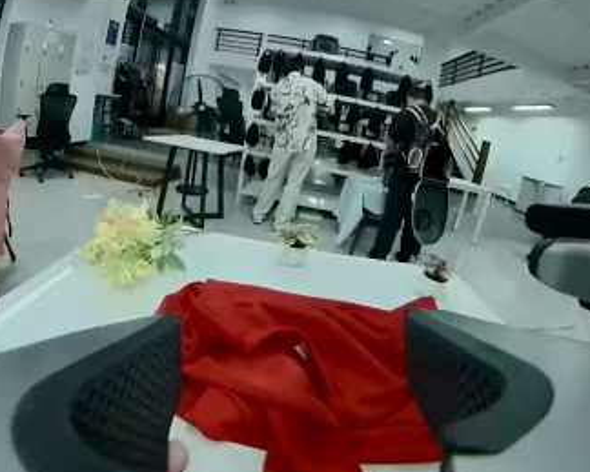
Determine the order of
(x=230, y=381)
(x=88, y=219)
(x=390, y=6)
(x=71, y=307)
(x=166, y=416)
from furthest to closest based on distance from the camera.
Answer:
(x=390, y=6)
(x=88, y=219)
(x=71, y=307)
(x=230, y=381)
(x=166, y=416)

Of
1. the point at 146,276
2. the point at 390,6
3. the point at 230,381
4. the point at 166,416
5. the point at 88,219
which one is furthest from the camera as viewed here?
the point at 390,6

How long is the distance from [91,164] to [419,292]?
3.96 m

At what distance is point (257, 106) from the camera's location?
2.80m

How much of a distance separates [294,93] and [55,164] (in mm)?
3173

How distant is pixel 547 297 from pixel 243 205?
10.945ft

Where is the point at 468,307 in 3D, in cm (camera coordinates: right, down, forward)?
(33.9, 15.3, 49.4)

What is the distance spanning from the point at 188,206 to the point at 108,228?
2414mm

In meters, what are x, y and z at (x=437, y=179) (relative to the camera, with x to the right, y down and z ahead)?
(1.062, -0.389, 1.852)

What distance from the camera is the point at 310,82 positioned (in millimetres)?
2218

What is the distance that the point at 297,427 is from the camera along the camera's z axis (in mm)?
226

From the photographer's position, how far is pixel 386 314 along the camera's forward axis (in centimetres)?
39.0

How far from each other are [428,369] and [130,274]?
42.0cm

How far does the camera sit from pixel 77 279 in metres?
0.36

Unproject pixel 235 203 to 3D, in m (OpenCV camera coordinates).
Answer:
(-0.687, -0.367, 3.129)

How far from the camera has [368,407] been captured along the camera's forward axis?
10.20 inches

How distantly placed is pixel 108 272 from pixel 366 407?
38.6 cm

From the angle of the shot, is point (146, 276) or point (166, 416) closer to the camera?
point (166, 416)

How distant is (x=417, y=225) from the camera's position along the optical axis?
1897 millimetres

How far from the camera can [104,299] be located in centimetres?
35.2

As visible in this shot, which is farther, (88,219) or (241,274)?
(88,219)

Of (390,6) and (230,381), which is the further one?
(390,6)

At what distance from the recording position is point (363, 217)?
7.367 ft
